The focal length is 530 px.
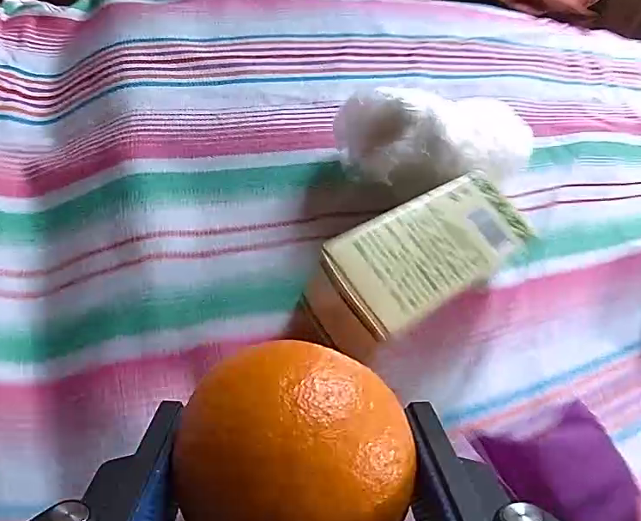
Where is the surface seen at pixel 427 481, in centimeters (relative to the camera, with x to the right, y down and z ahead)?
(2.0, 4.0, 8.9)

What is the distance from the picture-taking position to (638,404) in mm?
179

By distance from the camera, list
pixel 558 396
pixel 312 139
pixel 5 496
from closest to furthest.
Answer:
pixel 5 496, pixel 558 396, pixel 312 139

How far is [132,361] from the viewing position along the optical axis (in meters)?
0.144

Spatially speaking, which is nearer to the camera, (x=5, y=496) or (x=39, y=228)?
(x=5, y=496)

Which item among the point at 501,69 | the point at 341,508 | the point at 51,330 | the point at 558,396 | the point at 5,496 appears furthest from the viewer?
the point at 501,69

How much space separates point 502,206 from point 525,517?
114 mm

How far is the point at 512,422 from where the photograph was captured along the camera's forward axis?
16.3 centimetres

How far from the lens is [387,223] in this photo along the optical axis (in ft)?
0.495

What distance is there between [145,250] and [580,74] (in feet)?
0.891

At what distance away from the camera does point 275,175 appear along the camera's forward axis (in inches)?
7.43

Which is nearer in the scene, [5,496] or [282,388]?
[282,388]

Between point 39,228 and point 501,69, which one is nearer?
point 39,228

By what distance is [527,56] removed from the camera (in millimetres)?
275

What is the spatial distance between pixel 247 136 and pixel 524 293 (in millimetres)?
121

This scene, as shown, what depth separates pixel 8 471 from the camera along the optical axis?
4.88 inches

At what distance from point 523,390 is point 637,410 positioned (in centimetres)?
6.0

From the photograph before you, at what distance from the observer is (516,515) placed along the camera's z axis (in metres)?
0.072

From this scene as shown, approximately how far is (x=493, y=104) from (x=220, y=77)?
0.364 feet

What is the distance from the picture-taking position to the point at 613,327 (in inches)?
7.63

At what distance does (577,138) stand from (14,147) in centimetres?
26.2

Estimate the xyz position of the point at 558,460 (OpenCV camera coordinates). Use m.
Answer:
(0.068, 0.056, 0.131)

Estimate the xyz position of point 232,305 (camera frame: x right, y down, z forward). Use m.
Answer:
(-0.027, 0.014, 0.160)
